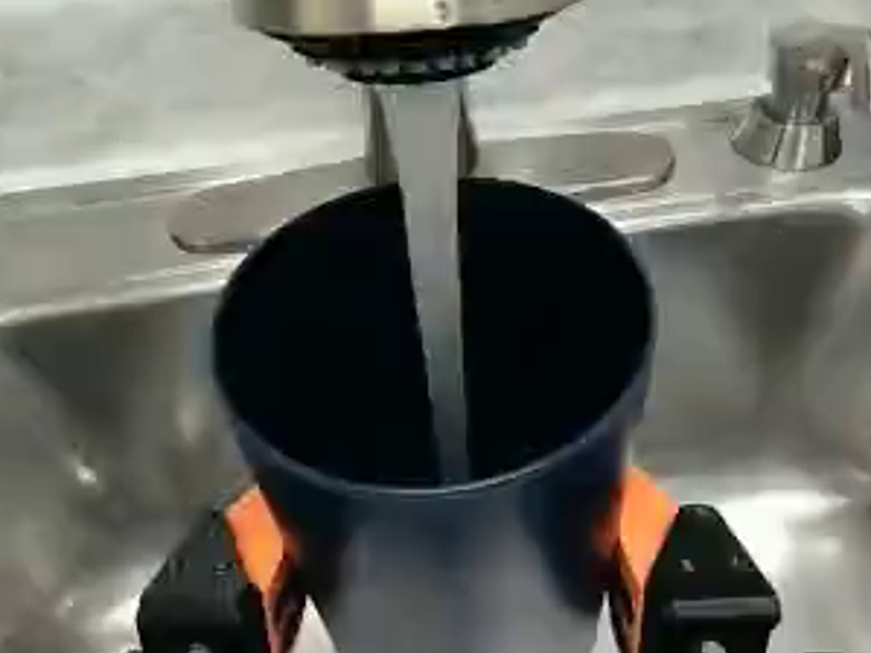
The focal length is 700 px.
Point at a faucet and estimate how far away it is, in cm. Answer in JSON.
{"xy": [787, 129], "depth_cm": 35.4}
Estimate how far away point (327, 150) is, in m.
0.408
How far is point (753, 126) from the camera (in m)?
0.366
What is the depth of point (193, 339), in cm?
33.6
